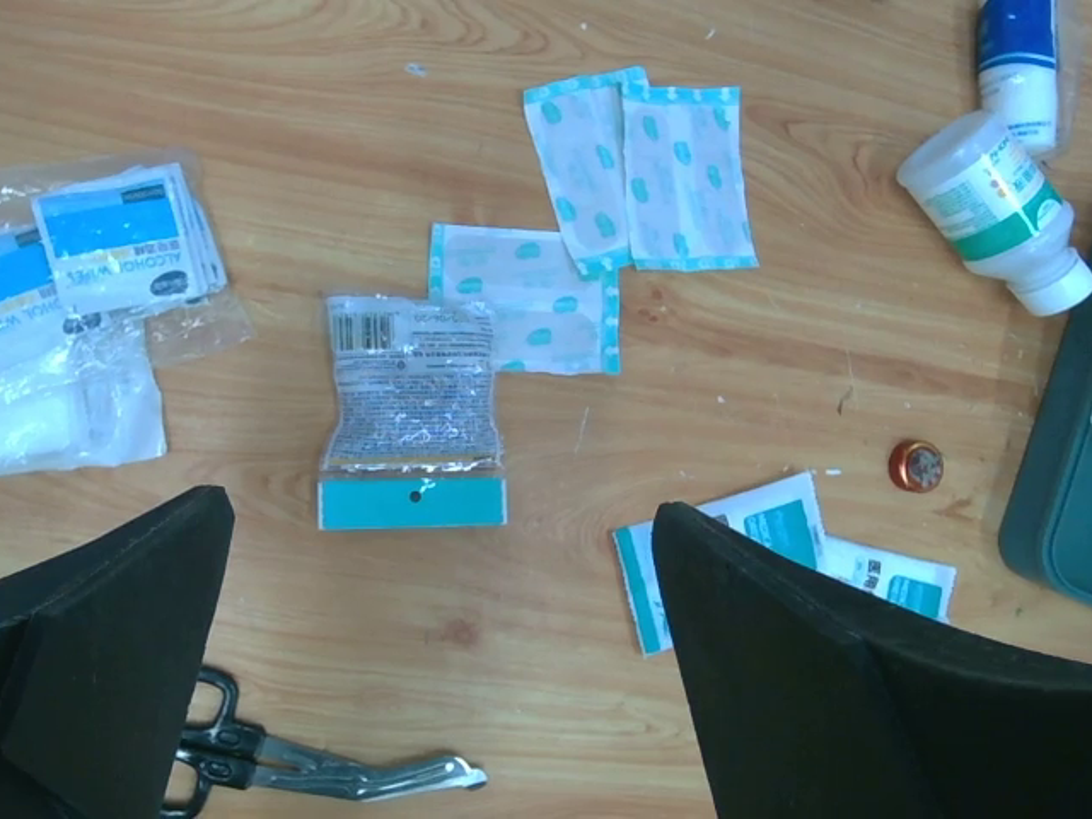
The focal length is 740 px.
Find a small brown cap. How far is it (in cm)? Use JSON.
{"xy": [917, 464], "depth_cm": 35.9}
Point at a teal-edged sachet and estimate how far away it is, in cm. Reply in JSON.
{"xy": [412, 410], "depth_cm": 30.4}
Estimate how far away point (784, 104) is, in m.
0.35
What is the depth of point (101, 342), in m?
0.28
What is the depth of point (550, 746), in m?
0.33
